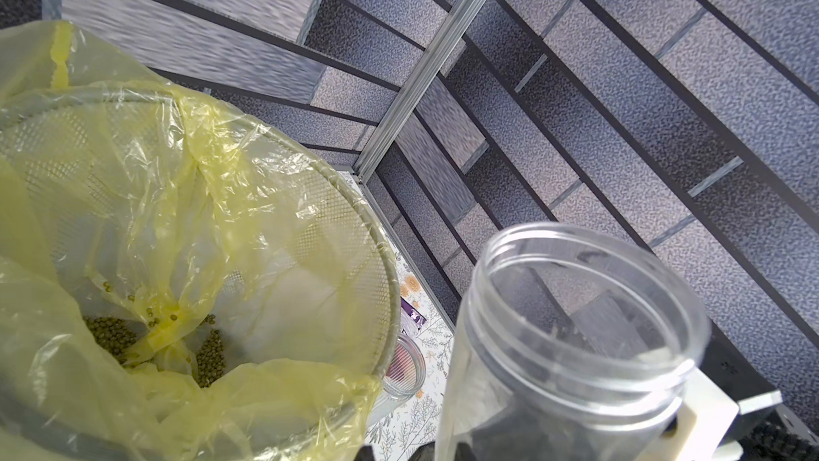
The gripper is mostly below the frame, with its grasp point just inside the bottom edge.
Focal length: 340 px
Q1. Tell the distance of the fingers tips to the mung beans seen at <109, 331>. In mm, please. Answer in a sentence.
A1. From the end effector fingertips to the mung beans seen at <109, 331> it is 314 mm.

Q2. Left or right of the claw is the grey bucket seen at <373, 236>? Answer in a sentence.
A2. The grey bucket seen at <373, 236> is positioned to the gripper's left.

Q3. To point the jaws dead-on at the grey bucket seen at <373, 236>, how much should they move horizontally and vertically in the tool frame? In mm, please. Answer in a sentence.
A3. The in-plane displacement from the gripper axis to the grey bucket seen at <373, 236> amounts to 30 mm to the left and 22 mm down.

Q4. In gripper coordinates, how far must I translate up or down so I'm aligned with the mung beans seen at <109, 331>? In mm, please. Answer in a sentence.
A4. The TCP, moving up or down in the tool frame to center on the mung beans seen at <109, 331>, needs to go 86 mm down.

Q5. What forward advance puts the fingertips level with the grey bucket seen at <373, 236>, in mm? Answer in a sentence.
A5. Depth-wise, along the approach, the grey bucket seen at <373, 236> lies in front of the fingers by 205 mm.

